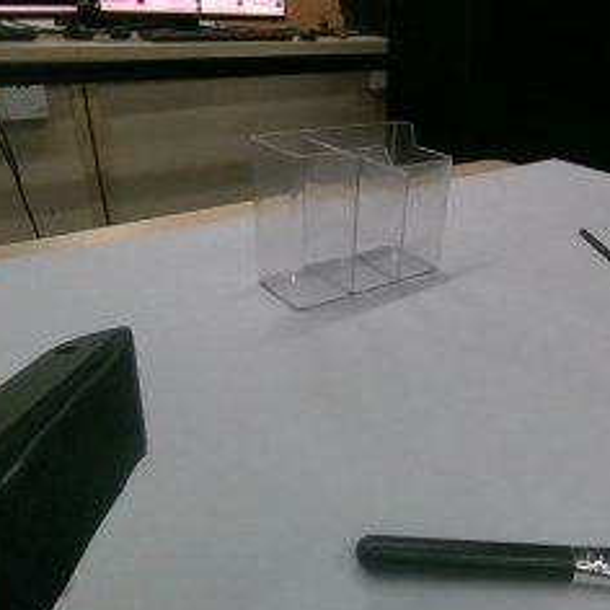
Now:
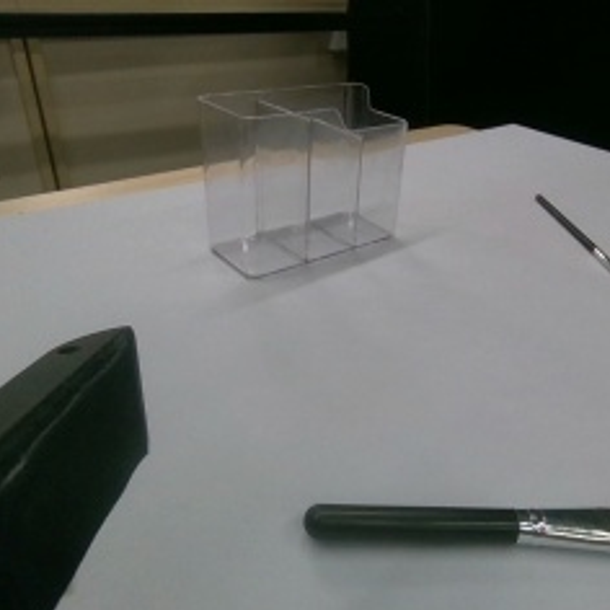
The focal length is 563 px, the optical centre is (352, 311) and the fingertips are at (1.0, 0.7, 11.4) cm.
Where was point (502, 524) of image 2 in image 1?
[556, 562]
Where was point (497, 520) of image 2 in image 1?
[552, 557]
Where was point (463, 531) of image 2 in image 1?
[518, 567]
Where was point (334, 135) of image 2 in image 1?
[381, 171]
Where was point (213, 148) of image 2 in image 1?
[263, 184]
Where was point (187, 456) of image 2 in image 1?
[231, 482]
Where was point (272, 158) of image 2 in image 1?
[321, 194]
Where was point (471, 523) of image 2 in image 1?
[526, 559]
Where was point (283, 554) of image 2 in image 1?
[333, 585]
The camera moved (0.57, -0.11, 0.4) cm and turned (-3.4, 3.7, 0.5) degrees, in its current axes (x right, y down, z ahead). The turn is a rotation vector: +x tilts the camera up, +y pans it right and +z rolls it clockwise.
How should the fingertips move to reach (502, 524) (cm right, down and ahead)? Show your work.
Match in image 1: (556, 562)
Lens distortion: small, but the parallax is too slight for a reliable depth
Depth by eye ≈ 19.9 cm
Right of the camera = (x - centre x) * depth / focal length = (502 - 352) * 19.9 / 563 = 5.3 cm
Down from the camera = (y - centre y) * depth / focal length = (524 - 311) * 19.9 / 563 = 7.5 cm
From the fingertips = (right, down, depth) - fingertips = (5.3, 7.5, 19.9) - (1.0, 0.7, 11.4) = (4.3, 6.8, 8.5) cm
Would closing now pinch that exact spot? no
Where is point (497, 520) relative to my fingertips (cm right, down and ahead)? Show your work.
Match in image 1: (552, 557)
Lens distortion: small
With the camera's turn undone = (552, 557) rotated by (3.4, -3.7, -0.5) degrees = (510, 512)
Shift in x = 510 - 497 = 13 px
Pixels from centre = 510 - 352 = 158 px
Depth = (focal length * move right - pixels from centre * move ahead) / shift = (563 * 0.57 - 158 * 0.4) / 13 = (320.91 - 63.2) / 13 = 257.71 / 13 = 19.8 cm
Right of the camera = (x - centre x) * depth / focal length = (497 - 352) * 19.8 / 563 = 5.1 cm
Down from the camera = (y - centre y) * depth / focal length = (520 - 311) * 19.8 / 563 = 7.4 cm
From the fingertips = (right, down, depth) - fingertips = (5.1, 7.4, 19.8) - (1.0, 0.7, 11.4) = (4.1, 6.7, 8.4) cm
Would closing now pinch that exact spot? no
